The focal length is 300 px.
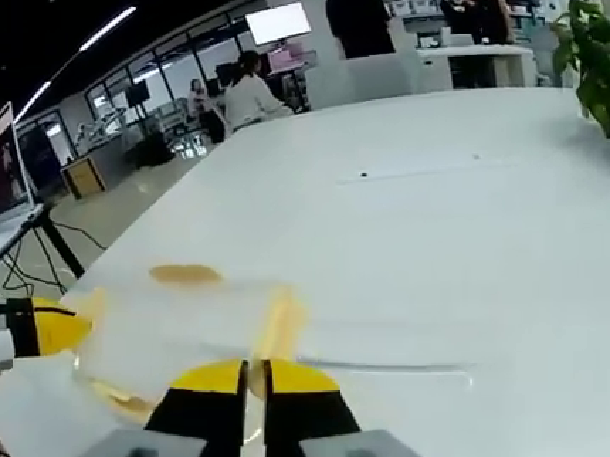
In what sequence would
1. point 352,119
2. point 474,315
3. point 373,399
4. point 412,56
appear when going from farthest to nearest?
point 412,56 → point 352,119 → point 474,315 → point 373,399

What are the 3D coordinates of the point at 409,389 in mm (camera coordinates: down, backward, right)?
(123, -197, 85)

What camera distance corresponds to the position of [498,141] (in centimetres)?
45.8

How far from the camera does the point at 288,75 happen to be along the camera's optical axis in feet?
9.72

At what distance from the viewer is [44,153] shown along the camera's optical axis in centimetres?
382.1

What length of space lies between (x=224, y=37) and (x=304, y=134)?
4767 mm

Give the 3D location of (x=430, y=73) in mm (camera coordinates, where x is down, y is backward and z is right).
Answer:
(-1318, -2209, 1164)

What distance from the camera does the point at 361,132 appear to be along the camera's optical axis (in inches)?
26.47

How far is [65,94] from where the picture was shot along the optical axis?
4.07m

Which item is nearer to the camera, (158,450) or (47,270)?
(158,450)

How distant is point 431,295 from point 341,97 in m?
0.91

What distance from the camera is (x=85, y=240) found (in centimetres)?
237.5

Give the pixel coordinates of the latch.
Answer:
[278, 322]

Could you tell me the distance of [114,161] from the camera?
3789mm

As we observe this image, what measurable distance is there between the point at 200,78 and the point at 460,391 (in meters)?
5.57

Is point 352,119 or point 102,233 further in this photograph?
point 102,233

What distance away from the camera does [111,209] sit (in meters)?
2.91

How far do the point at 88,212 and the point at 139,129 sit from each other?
1.88 meters
